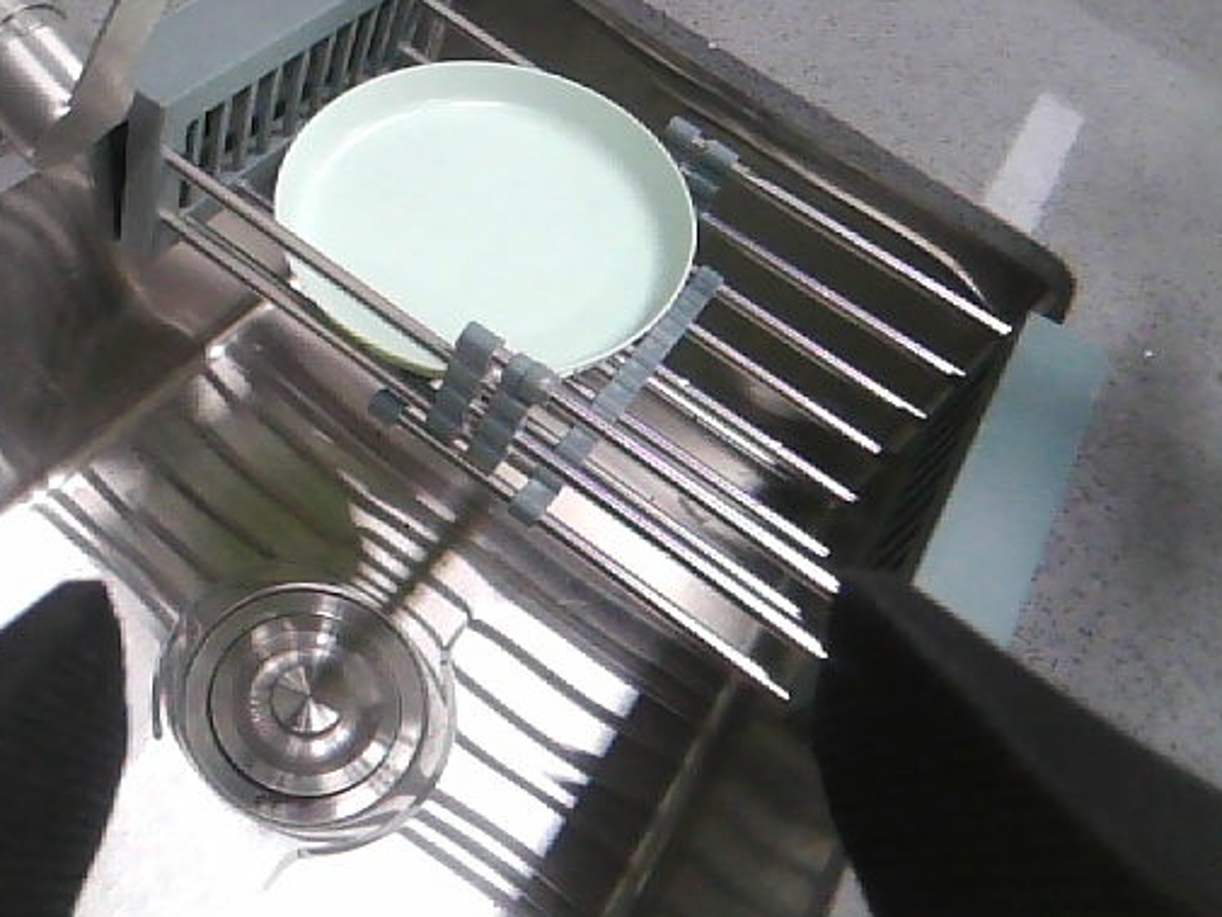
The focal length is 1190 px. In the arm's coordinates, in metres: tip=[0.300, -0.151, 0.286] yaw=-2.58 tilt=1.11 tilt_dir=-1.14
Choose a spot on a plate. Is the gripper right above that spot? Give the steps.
Plate: at (499, 199)
Spot straight below the gripper: below the picture
Offset right in the picture ≈ 0.088 m
Offset up in the picture ≈ 0.359 m
Picture right, in the arm's axes = (cos(yaw), sin(yaw)) = (cos(-2.58), sin(-2.58)) = (-0.846, -0.533)
Picture up, in the arm's axes = (-sin(yaw), cos(yaw)) = (0.533, -0.846)
Move = offset right × picture right + offset up × picture up = 0.088 × (-0.846, -0.533) + 0.359 × (0.533, -0.846) = (0.117, -0.351) m
Goal = tip + move = (0.300, -0.151) + (0.117, -0.351) = (0.417, -0.502) m
Distance to move = √(0.117² + (-0.351)²) = 0.370 m
Lined up (within 0.02 m)? 0.370 ≥ 0.02, so no
